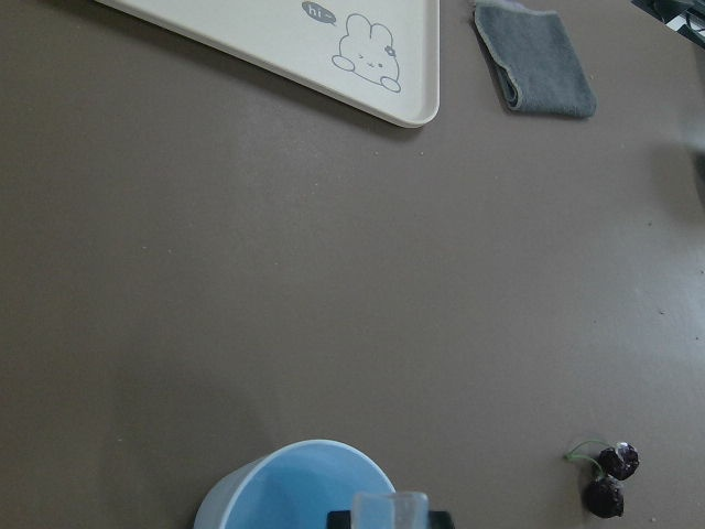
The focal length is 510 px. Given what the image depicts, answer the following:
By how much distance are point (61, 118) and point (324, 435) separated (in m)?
0.221

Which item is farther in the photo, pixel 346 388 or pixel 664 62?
pixel 664 62

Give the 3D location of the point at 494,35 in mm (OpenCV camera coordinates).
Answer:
(130, -214, 474)

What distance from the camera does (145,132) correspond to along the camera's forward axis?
0.954ft

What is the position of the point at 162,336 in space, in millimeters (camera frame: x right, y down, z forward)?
(-97, 35, 260)

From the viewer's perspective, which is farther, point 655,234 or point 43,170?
point 655,234

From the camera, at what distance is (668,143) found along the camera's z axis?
0.588 m

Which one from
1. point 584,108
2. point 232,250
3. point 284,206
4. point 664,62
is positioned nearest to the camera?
point 232,250

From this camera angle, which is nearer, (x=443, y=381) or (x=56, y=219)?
(x=56, y=219)

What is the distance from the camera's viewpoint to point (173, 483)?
241mm

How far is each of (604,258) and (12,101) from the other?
0.451 metres

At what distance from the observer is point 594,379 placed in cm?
40.0

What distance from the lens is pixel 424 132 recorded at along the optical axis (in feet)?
1.312

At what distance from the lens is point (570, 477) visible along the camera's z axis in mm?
356

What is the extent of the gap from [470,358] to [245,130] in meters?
0.211

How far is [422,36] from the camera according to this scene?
435 mm

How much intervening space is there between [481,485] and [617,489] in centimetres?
10.8

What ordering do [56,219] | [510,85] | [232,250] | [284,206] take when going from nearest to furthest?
[56,219]
[232,250]
[284,206]
[510,85]

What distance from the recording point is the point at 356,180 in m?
0.352

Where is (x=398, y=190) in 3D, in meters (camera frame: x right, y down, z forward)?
(0.032, -0.055, 0.367)

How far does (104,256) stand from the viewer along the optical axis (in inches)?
10.18

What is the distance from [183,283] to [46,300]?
63 millimetres

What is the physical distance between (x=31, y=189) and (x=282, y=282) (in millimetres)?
136
